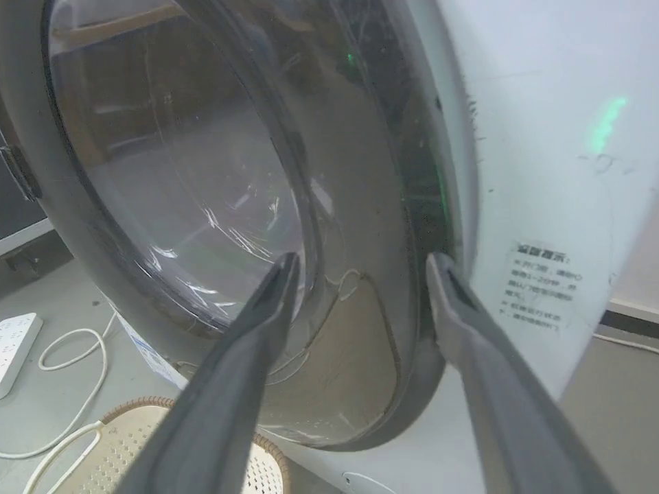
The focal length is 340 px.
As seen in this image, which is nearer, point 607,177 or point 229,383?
point 229,383

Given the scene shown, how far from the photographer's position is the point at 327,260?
150mm

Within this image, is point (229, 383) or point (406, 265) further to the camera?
point (406, 265)

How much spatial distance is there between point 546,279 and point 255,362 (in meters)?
0.135

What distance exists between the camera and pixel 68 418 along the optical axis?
649mm

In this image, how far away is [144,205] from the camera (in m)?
0.380

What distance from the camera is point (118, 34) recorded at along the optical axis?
25.8cm

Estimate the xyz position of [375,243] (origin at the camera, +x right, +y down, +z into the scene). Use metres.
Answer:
(0.018, -0.001, 0.130)

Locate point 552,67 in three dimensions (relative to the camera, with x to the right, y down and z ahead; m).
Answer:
(0.077, -0.062, 0.108)

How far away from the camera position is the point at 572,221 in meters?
0.128

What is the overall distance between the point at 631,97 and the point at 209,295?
1.210 feet

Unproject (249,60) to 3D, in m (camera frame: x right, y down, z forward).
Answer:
(-0.028, -0.066, 0.120)

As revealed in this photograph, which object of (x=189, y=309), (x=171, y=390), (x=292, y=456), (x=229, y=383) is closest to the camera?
(x=229, y=383)

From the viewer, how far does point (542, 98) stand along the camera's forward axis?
4.48 inches

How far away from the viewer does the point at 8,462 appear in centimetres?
58.7

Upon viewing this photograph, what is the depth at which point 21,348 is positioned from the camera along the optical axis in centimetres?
78.7

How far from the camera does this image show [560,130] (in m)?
0.116

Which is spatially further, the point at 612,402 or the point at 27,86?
the point at 612,402

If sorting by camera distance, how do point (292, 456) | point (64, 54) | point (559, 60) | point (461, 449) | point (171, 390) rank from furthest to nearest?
point (171, 390), point (292, 456), point (64, 54), point (461, 449), point (559, 60)

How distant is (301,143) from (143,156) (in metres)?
0.285

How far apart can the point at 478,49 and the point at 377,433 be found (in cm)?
20.4

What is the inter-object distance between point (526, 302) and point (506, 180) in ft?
0.209

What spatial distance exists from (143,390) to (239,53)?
2.430 ft
